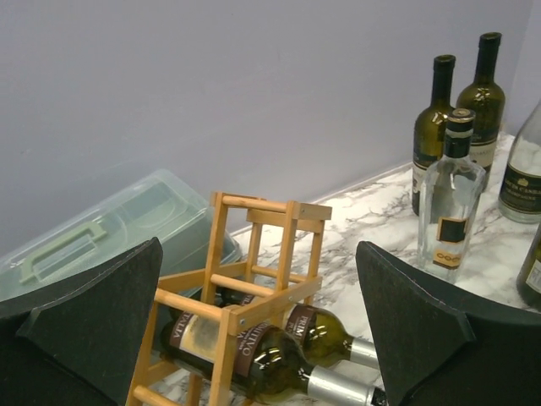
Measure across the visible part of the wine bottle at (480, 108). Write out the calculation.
Actual span ≈ 7.4 cm
Endpoints: (457, 104), (502, 113)
Apparent span = √((502 - 457)² + (113 - 104)²) = 46 px
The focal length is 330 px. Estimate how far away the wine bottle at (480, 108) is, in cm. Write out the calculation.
Depth = focal length · actual span / apparent span = 330 · 7.4 / 46 = 53.1 cm
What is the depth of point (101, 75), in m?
0.505
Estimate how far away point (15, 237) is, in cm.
59.3
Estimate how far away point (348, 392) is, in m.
0.292
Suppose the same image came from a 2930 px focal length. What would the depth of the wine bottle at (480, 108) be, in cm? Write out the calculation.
Depth = focal length · actual span / apparent span = 2930 · 7.4 / 46 = 471.3 cm
